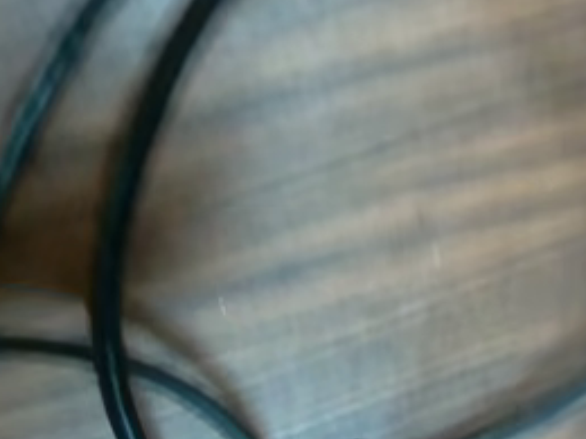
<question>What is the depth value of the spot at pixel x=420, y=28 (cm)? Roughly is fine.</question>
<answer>13</answer>
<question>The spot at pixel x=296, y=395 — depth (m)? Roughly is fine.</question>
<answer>0.14</answer>
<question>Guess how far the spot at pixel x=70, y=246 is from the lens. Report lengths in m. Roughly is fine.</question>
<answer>0.12</answer>
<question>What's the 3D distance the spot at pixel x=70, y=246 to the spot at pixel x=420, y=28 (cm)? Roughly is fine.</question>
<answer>7</answer>
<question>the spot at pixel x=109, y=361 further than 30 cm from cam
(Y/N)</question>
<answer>N.</answer>
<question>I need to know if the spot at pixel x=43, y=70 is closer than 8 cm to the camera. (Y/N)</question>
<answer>N.</answer>
